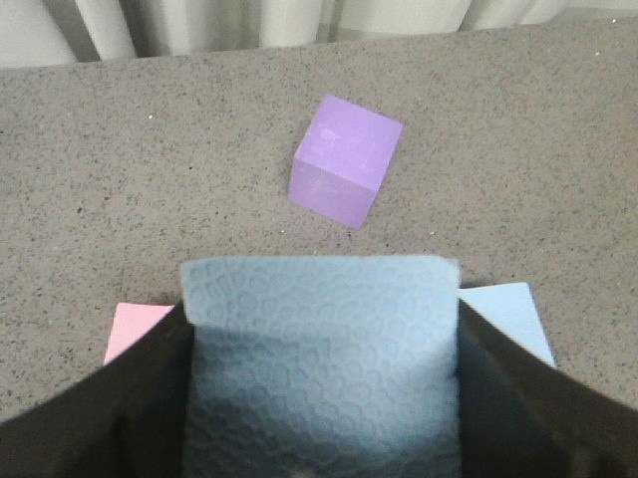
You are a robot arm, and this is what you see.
The light purple cube @ (346,148) width in mm? -> 58mm
I want to know how far the pale blue textured block @ (324,356) is from the light purple cube @ (346,148). In mm, please. -> 237mm
Estimate depth: the pale blue textured block @ (324,356). In mm, please. -> 97mm
Camera distance of the light purple cube @ (346,148) in mm? -> 322mm
